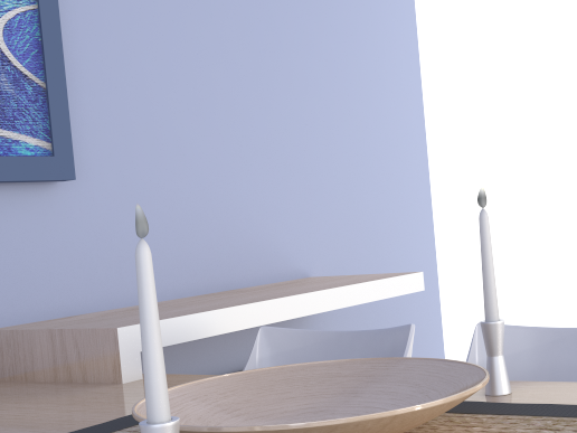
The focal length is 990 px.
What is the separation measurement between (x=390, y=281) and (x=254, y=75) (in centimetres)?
84

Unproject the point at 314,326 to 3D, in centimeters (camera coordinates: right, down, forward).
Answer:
(9, 39, 349)

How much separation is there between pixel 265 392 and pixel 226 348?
62.2 inches

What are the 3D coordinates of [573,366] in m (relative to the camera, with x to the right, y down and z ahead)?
(0.57, 0.30, 1.95)

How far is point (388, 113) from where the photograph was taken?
396 centimetres

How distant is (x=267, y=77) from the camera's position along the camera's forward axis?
3.39 m

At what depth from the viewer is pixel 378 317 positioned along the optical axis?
380cm

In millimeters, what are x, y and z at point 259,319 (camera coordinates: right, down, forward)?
(-72, 264, 2553)

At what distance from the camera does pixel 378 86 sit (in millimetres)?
3920

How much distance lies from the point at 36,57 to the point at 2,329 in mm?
680

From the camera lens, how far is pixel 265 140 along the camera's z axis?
3351mm

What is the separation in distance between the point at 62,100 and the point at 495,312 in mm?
1430

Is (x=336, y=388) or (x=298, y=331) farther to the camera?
(x=298, y=331)

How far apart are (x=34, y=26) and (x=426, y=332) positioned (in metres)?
2.15

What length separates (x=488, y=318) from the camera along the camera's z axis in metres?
1.62

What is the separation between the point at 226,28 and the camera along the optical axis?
10.6ft

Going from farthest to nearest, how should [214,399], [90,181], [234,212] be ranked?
[234,212], [90,181], [214,399]

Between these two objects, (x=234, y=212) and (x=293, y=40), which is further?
(x=293, y=40)

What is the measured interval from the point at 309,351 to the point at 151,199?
2.66ft

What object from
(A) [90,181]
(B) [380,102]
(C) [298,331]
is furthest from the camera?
(B) [380,102]

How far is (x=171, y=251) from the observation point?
297 centimetres

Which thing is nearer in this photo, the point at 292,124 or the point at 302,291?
the point at 302,291

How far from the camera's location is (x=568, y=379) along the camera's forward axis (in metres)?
1.95
